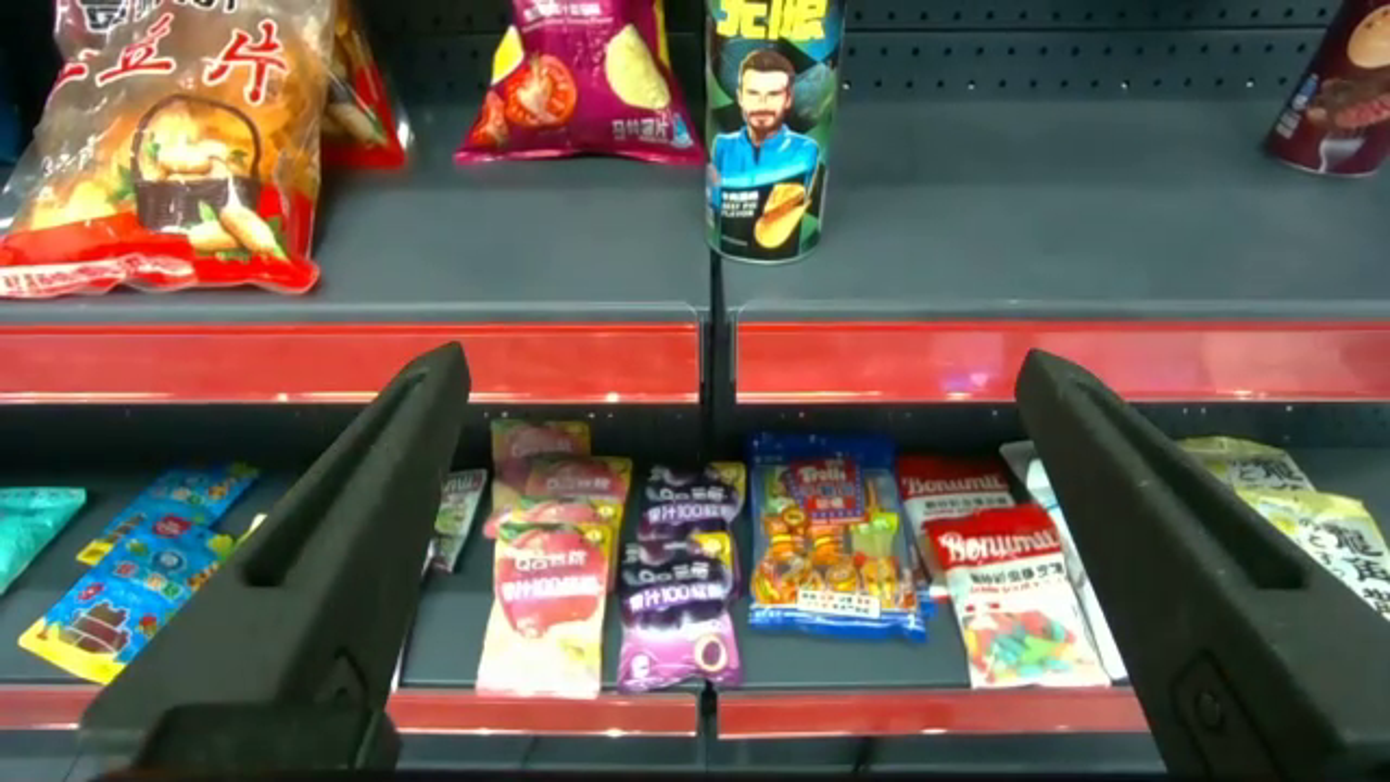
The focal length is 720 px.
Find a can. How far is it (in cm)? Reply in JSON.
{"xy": [774, 35], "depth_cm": 31.0}
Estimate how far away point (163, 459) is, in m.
0.876
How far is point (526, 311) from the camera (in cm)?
34.4
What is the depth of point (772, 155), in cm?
34.4
